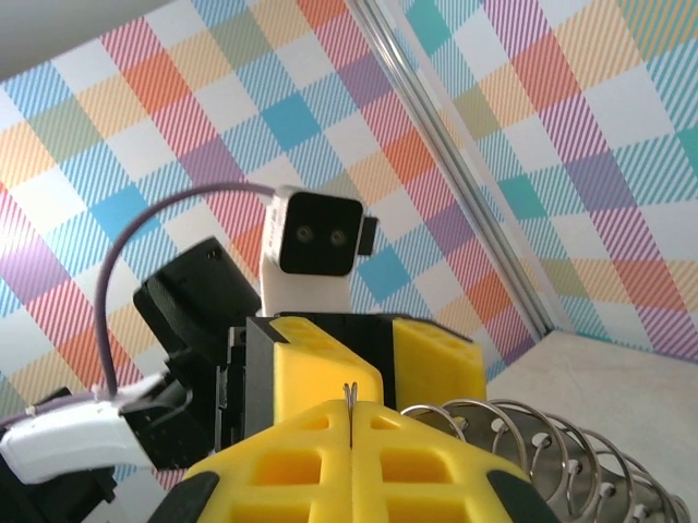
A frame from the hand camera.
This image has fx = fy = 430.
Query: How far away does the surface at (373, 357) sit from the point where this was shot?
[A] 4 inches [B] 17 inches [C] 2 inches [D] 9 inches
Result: D
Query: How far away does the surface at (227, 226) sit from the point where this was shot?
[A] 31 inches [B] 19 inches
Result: A
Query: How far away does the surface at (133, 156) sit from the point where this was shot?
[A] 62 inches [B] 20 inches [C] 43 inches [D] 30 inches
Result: D
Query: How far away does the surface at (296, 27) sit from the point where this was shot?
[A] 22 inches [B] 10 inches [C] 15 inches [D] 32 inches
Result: D
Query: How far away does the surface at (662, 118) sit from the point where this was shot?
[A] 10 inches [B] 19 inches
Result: B
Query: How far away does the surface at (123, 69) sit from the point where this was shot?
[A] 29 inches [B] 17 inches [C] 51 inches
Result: A
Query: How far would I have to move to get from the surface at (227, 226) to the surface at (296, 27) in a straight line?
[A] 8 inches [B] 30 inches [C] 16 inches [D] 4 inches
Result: C
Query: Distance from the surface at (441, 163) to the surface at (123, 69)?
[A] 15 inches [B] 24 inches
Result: B
